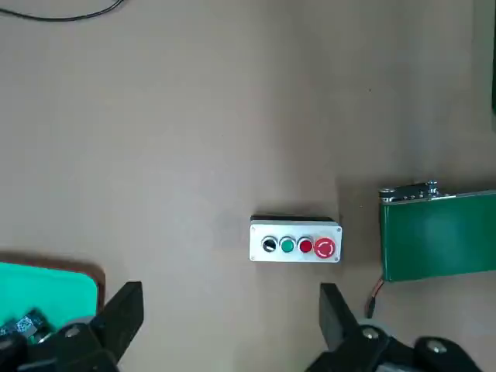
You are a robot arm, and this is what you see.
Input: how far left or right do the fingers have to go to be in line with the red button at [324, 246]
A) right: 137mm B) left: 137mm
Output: A
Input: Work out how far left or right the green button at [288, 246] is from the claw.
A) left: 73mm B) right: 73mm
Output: B
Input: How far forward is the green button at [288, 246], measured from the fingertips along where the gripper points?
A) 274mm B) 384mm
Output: B
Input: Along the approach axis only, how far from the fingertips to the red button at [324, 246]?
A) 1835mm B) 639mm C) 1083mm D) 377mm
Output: D
